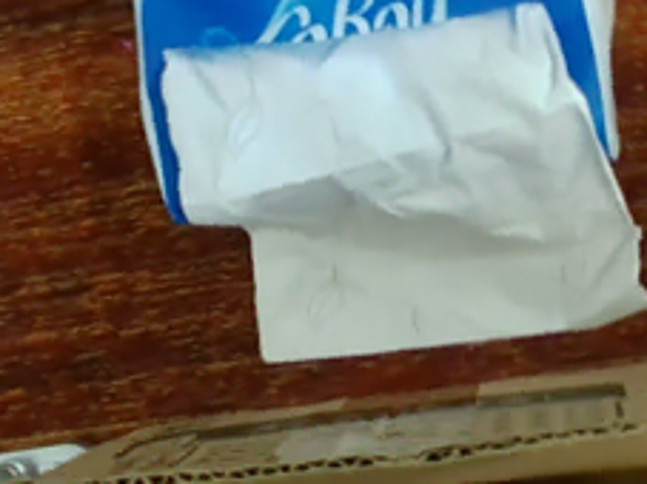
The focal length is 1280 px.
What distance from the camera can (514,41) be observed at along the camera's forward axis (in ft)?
1.257

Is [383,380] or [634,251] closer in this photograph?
[634,251]

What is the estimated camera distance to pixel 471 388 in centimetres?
42.4

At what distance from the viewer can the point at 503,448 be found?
24.3 centimetres

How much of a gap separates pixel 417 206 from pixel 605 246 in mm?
64

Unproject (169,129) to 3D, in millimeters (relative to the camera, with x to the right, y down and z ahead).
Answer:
(-47, -35, 411)

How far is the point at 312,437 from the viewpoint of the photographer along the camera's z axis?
0.371 metres

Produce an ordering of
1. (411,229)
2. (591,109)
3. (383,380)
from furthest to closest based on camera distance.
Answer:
(383,380) > (411,229) > (591,109)

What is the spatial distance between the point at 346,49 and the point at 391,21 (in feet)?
0.053

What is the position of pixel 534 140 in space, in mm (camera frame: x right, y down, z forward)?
(63, -30, 382)

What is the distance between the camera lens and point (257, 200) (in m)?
0.405

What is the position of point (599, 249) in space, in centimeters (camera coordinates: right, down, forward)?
(8.9, 0.2, 41.0)

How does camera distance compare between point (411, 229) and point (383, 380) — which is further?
point (383, 380)

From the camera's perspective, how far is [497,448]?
0.244 m

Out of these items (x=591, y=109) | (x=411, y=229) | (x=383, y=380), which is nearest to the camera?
(x=591, y=109)

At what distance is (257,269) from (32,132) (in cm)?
9.2

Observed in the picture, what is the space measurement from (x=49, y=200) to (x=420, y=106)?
0.148 meters

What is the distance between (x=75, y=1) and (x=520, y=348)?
194 mm

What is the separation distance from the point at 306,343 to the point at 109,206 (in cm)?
8.4

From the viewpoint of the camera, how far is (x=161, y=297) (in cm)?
45.9

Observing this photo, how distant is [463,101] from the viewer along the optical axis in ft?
1.262

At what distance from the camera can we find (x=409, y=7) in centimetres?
38.7
